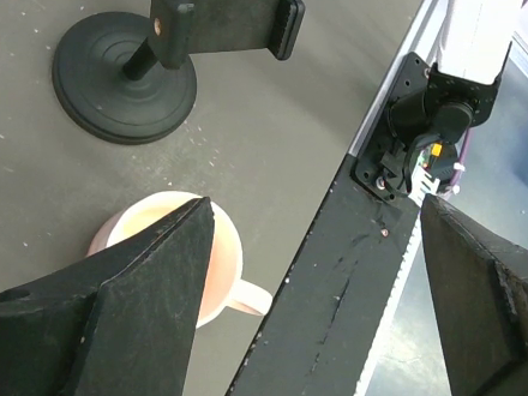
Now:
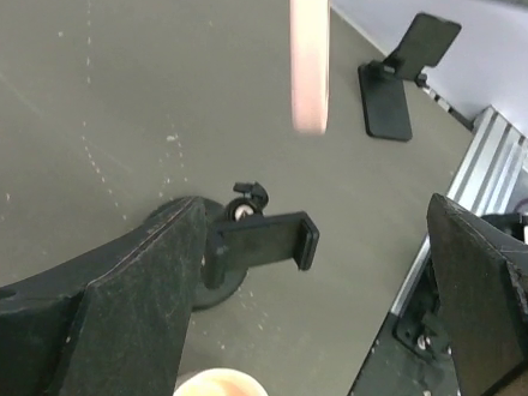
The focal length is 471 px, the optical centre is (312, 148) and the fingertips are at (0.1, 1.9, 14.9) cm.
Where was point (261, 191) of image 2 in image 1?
out of view
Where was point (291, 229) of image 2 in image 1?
[268, 3]
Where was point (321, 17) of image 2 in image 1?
out of view
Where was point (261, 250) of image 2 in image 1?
[230, 27]
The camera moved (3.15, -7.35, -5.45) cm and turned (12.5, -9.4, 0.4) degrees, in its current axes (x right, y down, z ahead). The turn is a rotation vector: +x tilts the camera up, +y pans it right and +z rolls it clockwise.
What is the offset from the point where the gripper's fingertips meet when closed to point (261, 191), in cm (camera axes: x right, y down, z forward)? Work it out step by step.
In image 1: out of view, so can't triangulate
Estimated depth ~ 34.1 cm
Right of the camera = (x - centre x) * depth / focal length = (261 - 312) * 34.1 / 471 = -3.7 cm
Down from the camera = (y - centre y) * depth / focal length = (191 - 148) * 34.1 / 471 = 3.1 cm
From the fingertips = (right, down, depth) - fingertips = (-3.7, 3.1, 34.1) - (0.1, 1.9, 14.9) = (-3.8, 1.2, 19.2) cm
Between the fingers? no
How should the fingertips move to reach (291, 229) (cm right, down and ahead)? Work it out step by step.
In image 1: (268, 3)
Lens distortion: small
Corrected for the turn = (268, 3) rotated by (-12.5, 9.4, -0.4) degrees = (345, 110)
Disparity in y = 110 - 229 = -119 px
Pixels from centre = 110 - 148 = -38 px
Depth = (focal length * move down - pixels from centre * move ahead) / disparity = (471 * (-7.35) - (-38) * (-5.45)) / (-119) = (-3461.85 - 207.1) / (-119) = -3668.95 / (-119) = 30.8 cm
Right of the camera = (x - centre x) * depth / focal length = (291 - 312) * 30.8 / 471 = -1.4 cm
Down from the camera = (y - centre y) * depth / focal length = (229 - 148) * 30.8 / 471 = 5.3 cm
From the fingertips = (right, down, depth) - fingertips = (-1.4, 5.3, 30.8) - (0.1, 1.9, 14.9) = (-1.5, 3.4, 15.9) cm
Between the fingers? no
